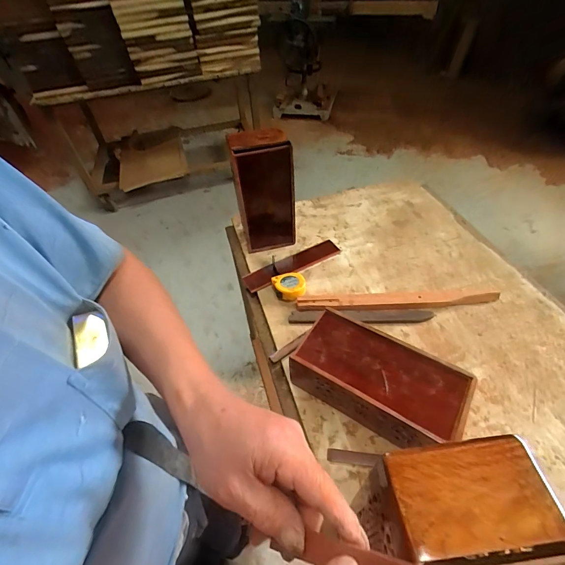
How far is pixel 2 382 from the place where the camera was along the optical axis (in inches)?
7.49

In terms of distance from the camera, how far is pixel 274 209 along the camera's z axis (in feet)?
2.730

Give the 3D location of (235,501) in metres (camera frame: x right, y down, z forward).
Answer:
(-0.031, 0.147, 0.222)

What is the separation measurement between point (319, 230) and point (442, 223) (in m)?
0.358

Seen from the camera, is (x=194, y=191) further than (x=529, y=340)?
Yes

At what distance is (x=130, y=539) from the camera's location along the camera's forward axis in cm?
30.3

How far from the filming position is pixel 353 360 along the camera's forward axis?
0.535 meters

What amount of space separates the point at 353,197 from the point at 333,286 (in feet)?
1.248

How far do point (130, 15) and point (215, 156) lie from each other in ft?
2.964

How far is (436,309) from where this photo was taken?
710mm

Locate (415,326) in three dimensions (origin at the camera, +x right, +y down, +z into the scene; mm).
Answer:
(272, 89, 681)

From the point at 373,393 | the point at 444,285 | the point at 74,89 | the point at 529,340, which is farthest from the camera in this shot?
the point at 74,89

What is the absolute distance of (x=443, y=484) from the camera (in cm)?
26.7

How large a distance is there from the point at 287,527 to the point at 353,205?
2.896 ft

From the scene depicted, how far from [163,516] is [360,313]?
477 millimetres

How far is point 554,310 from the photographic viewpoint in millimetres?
697

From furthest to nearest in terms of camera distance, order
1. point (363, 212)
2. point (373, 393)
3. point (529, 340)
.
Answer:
point (363, 212) > point (529, 340) > point (373, 393)

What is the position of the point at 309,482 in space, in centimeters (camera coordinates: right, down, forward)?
(1.8, 13.2, 22.0)

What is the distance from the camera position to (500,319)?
685 millimetres

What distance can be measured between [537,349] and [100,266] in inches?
29.55

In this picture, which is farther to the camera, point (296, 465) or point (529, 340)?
point (529, 340)

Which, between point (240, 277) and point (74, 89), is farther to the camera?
point (74, 89)

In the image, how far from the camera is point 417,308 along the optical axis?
702 millimetres
